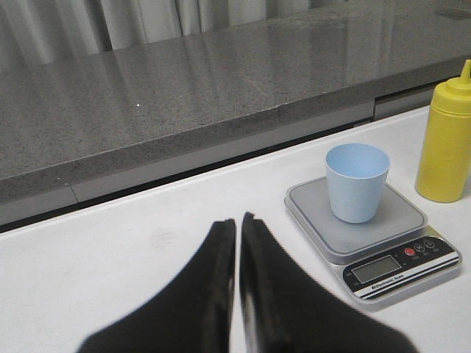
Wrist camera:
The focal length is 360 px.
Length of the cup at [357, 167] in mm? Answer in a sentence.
It measures roughly 100 millimeters.
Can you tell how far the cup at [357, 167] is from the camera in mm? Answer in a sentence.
It's roughly 475 millimeters from the lens.
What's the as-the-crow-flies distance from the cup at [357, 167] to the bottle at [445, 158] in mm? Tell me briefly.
About 126 millimeters.
